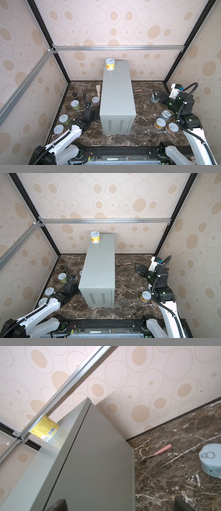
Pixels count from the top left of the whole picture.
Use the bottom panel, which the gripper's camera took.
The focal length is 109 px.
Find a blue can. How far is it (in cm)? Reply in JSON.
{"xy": [216, 461], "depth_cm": 30.8}
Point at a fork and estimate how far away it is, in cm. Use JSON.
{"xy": [164, 448], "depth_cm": 48.6}
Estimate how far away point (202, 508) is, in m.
0.317
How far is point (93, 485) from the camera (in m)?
0.300
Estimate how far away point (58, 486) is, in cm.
22.1
